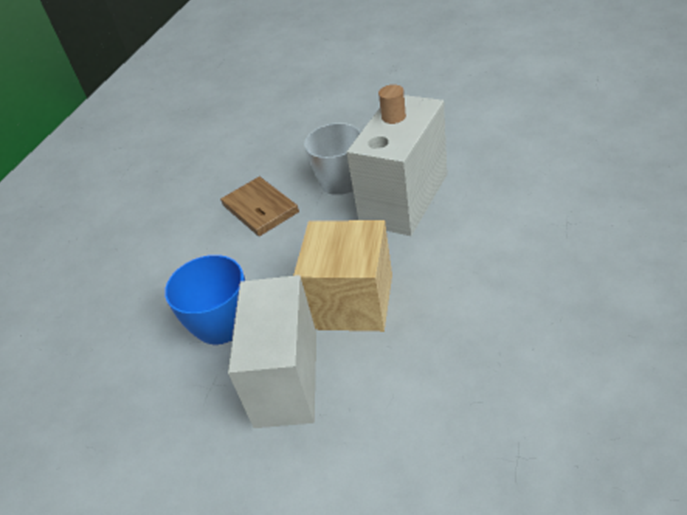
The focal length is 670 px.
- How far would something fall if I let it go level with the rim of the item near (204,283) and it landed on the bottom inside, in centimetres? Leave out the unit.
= 4.4
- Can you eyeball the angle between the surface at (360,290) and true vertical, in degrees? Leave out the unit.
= 0
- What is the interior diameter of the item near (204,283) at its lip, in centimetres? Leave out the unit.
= 5.5
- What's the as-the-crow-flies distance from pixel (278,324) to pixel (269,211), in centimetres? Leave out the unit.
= 19.2
